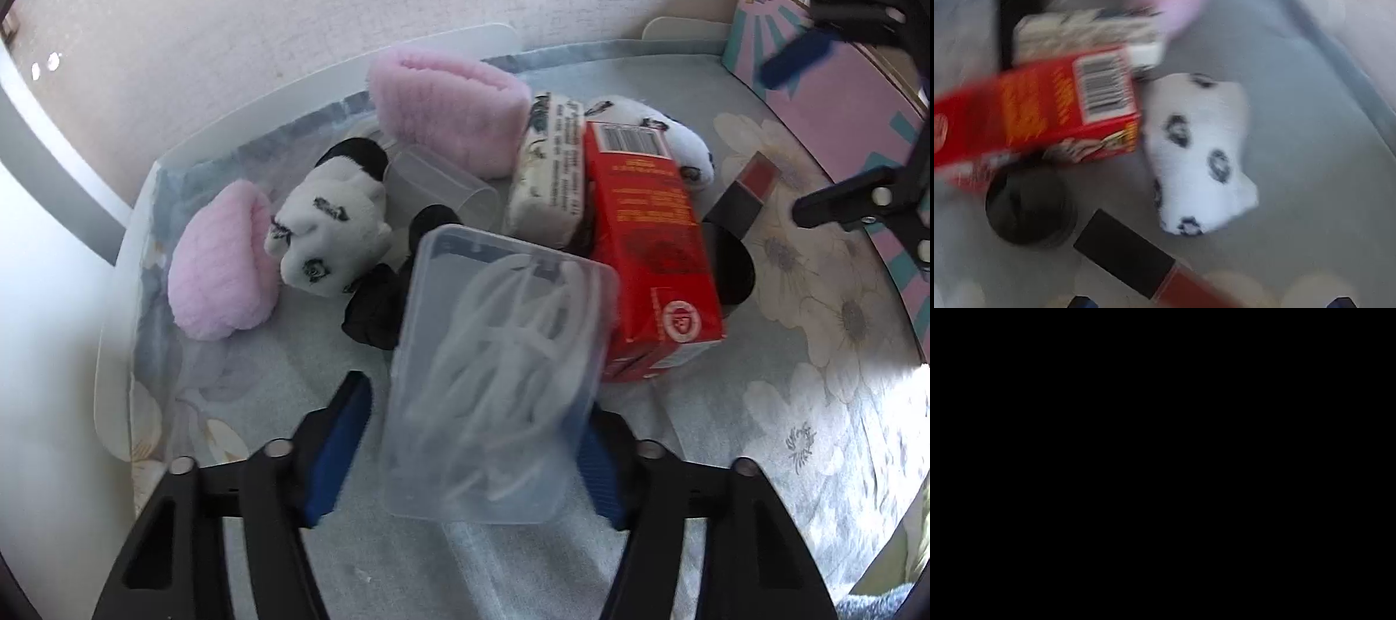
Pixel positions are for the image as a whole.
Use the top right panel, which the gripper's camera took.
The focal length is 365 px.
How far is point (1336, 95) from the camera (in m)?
0.210
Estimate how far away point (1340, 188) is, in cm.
20.2
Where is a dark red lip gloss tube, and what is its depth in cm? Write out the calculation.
Location: (1168, 277)
Edge pixels: (1151, 300), (1177, 263)
Size in pixels = √((1177 − 1151)² + (300 − 263)²) = 45 px
True size ≈ 2.2 cm
Distance from the camera = focal length × true size / size in pixels = 365 × 2.2 / 45 = 17.8 cm
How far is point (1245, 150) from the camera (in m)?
0.192
